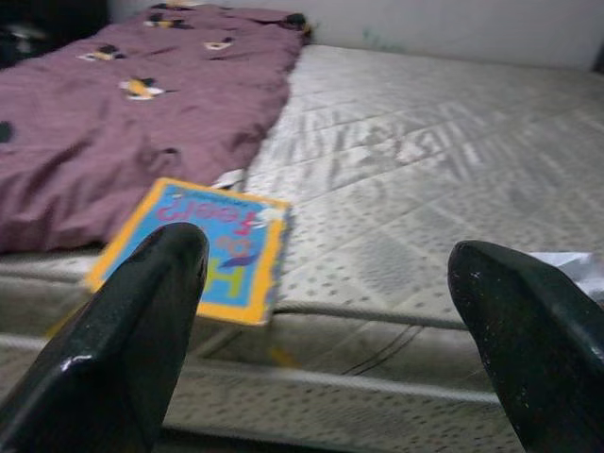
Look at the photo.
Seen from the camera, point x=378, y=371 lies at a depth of 35.6 centimeters.
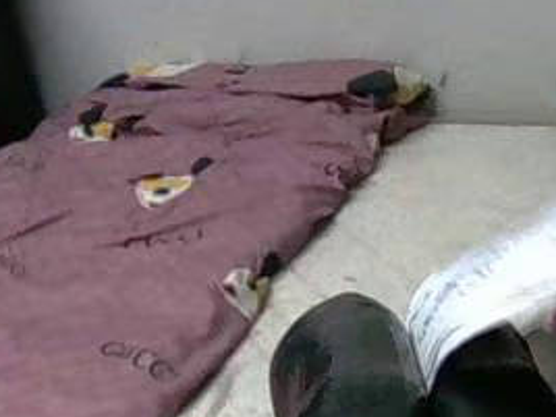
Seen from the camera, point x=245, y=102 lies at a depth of 128.0 centimeters.
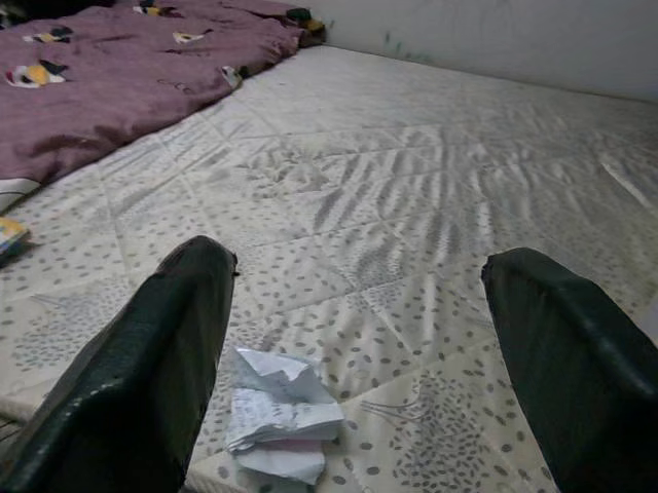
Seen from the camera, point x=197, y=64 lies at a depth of 87.8 centimeters.
